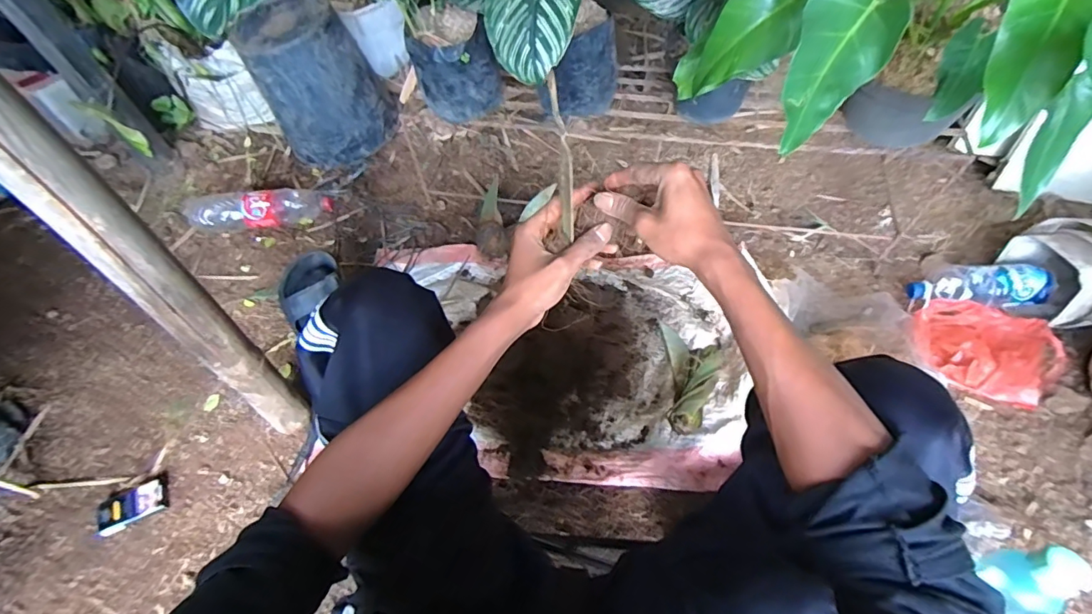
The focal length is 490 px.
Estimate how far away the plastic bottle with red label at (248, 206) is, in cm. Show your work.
Endpoints: (183, 214), (333, 202)
Real size ≈ 37.6 cm
Size in the image = √((333 − 183)² + (214 − 202)²) = 150 px
Depth = focal length × real size ÷ size in the image = 490 × 37.6 ÷ 150 = 122.8 cm
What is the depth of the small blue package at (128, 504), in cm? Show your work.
Endpoints: (97, 521), (168, 486)
Real size ≈ 13.3 cm
Size in the image = √((168 − 97)² + (521 − 486)²) = 79 px
Depth = focal length × real size ÷ size in the image = 490 × 13.3 ÷ 79 = 82.5 cm
